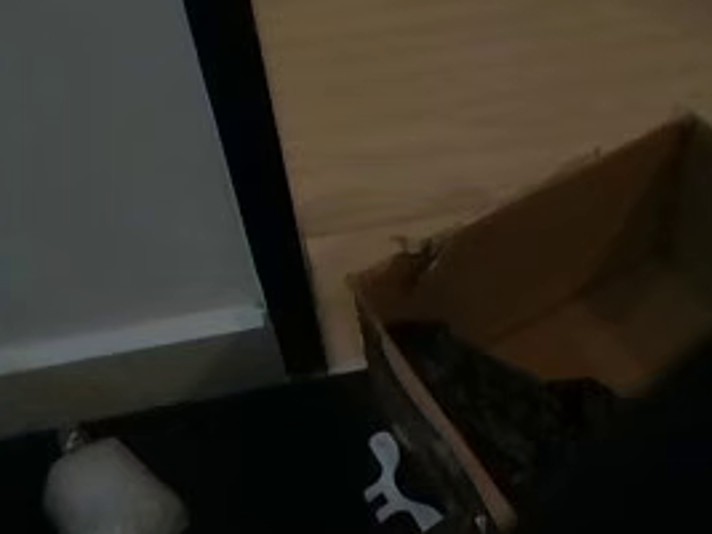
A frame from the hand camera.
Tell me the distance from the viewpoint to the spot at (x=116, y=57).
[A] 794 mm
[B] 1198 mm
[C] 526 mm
C
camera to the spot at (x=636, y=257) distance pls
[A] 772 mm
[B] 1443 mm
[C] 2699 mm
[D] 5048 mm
A
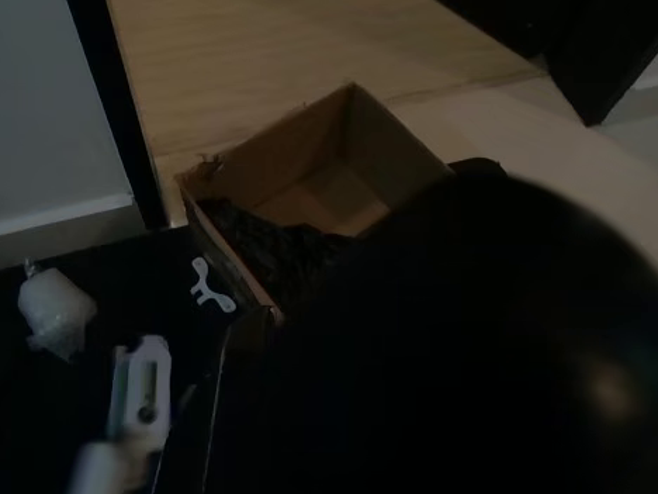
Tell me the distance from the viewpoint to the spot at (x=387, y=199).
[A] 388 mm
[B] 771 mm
B
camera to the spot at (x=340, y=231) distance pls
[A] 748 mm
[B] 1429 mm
A
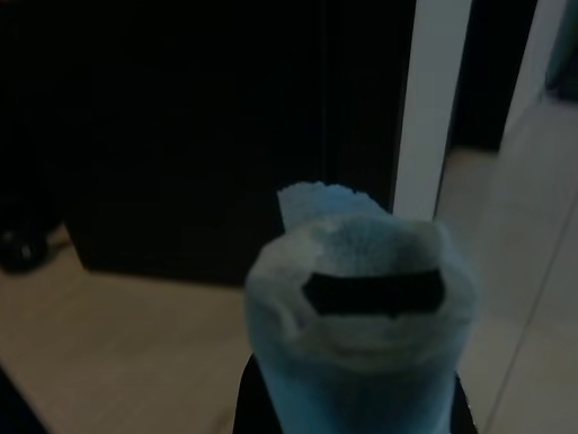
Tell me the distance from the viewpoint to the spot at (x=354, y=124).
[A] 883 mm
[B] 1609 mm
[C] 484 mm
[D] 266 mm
A
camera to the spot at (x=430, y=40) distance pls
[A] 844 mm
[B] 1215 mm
A
